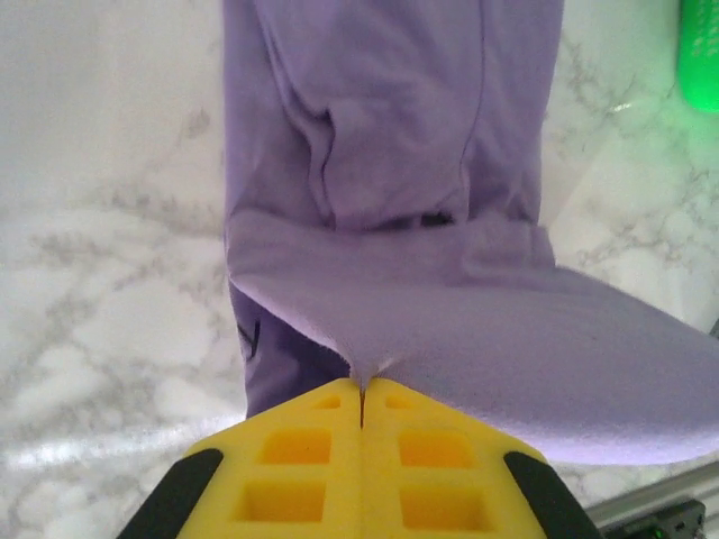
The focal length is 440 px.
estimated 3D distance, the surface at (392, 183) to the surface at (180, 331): 0.132m
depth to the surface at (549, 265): 0.285m
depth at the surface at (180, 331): 0.213m
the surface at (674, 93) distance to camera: 0.363m
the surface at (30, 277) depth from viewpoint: 0.184m
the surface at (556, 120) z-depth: 0.307m
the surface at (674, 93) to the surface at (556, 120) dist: 0.142m
